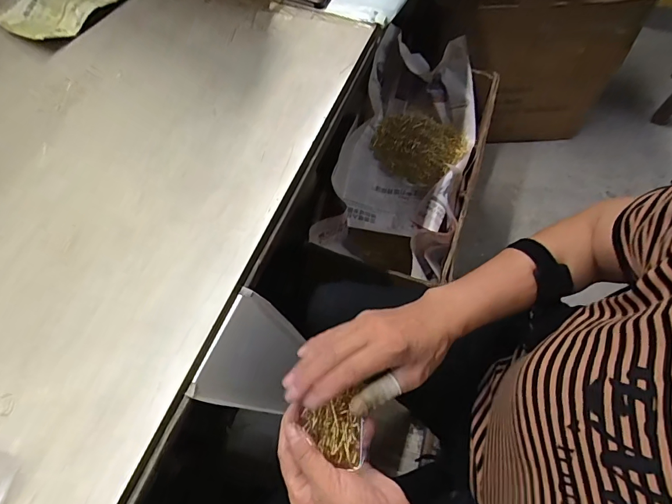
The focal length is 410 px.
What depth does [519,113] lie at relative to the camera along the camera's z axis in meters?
1.381

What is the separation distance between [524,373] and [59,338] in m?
0.427

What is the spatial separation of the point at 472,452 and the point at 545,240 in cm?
23.0

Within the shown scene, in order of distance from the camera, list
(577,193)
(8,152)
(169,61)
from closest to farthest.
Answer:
(8,152)
(169,61)
(577,193)

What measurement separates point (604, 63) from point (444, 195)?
0.792 m

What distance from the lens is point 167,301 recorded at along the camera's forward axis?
41.8 centimetres

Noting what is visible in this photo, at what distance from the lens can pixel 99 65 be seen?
0.584 metres

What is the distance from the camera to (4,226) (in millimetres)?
469

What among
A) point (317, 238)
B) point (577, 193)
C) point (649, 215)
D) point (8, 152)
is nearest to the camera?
point (649, 215)

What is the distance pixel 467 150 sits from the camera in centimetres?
101.0

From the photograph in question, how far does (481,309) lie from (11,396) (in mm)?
444

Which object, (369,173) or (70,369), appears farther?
(369,173)

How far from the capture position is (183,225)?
1.535 ft

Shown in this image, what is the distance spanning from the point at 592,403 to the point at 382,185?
0.764m

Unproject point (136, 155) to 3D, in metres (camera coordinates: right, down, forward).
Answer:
(-0.250, -0.120, 0.516)

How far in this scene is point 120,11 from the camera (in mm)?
655

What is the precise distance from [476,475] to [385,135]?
820 millimetres

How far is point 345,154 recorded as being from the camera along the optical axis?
93.1 centimetres

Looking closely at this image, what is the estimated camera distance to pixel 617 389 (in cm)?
25.1

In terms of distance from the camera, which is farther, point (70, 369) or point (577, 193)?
point (577, 193)

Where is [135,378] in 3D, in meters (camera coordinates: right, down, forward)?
(-0.189, 0.119, 0.389)

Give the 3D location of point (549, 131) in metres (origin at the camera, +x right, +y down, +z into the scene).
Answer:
(0.774, -0.437, 1.496)

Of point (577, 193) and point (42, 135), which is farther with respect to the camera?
point (577, 193)
